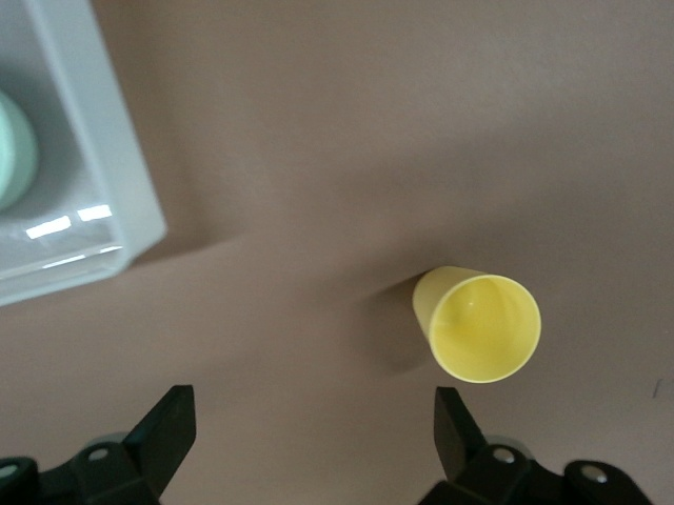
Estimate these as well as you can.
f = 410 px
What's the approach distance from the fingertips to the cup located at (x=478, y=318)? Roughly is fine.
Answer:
About 0.17 metres.
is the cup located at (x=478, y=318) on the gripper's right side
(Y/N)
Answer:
Y.
